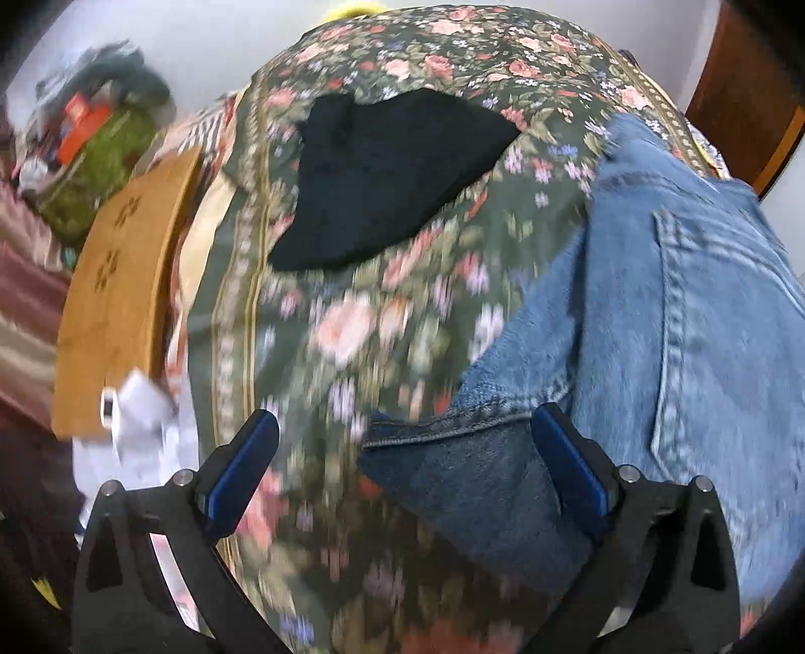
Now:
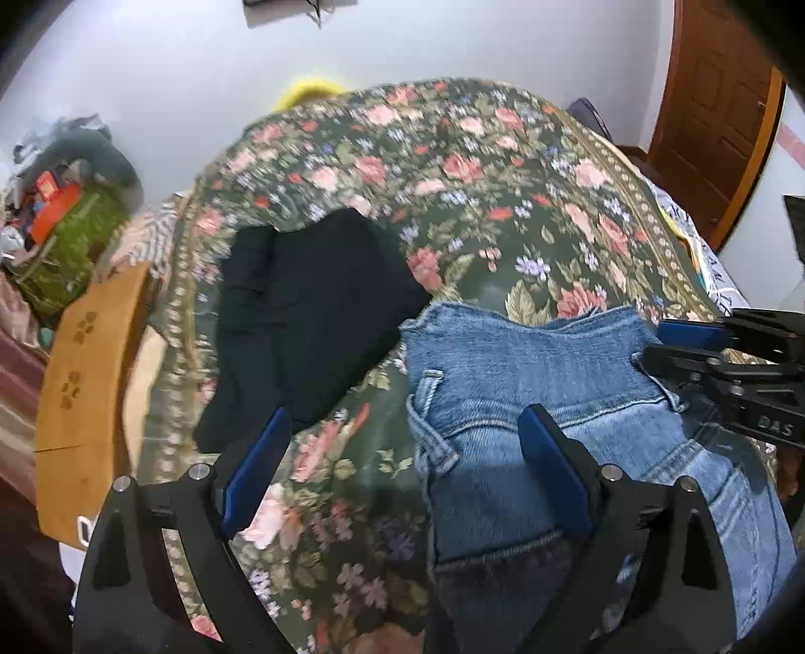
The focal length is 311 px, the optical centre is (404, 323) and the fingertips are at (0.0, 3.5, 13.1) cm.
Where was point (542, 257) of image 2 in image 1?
[603, 126]
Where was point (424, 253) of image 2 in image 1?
[508, 111]
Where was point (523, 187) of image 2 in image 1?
[582, 86]
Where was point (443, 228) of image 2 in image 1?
[522, 97]
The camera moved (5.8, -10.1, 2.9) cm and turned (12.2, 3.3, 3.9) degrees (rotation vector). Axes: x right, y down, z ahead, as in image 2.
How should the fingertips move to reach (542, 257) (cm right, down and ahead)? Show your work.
Same point in image 1: (603, 126)
Lens distortion: too large to triangulate
Estimated depth: about 22.4 cm
Right of the camera: about 10.9 cm
Down from the camera: about -5.2 cm
Offset = (right, down, depth) - fingertips = (10.9, -5.2, 22.4) - (0.0, 3.5, 13.1) = (10.9, -8.7, 9.3) cm
Between the fingers? no
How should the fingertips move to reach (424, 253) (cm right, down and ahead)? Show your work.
Same point in image 1: (508, 111)
Lens distortion: too large to triangulate
Estimated depth: about 25.7 cm
Right of the camera: about 1.7 cm
Down from the camera: about -6.0 cm
Offset = (right, down, depth) - fingertips = (1.7, -6.0, 25.7) - (0.0, 3.5, 13.1) = (1.7, -9.5, 12.6) cm
Between the fingers? no
